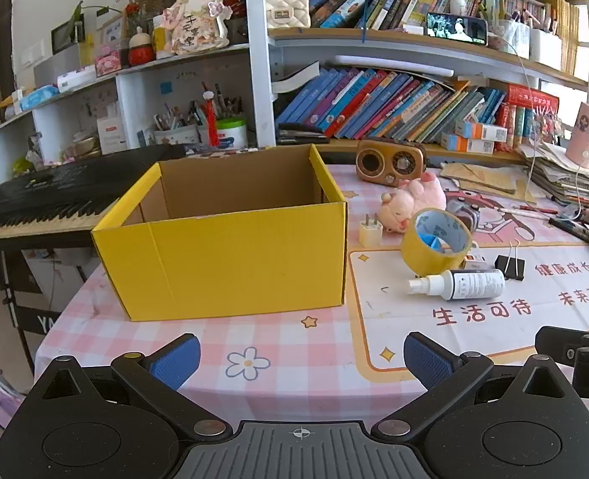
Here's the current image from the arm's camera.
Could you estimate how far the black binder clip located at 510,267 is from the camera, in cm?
34.3 centimeters.
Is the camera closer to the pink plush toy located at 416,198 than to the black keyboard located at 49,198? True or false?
True.
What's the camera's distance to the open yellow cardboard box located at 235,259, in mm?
281 millimeters.
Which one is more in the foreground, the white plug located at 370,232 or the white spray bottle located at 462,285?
The white spray bottle.
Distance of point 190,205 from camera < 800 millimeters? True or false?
True.
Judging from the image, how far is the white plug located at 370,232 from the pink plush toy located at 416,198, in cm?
8.6 centimeters.
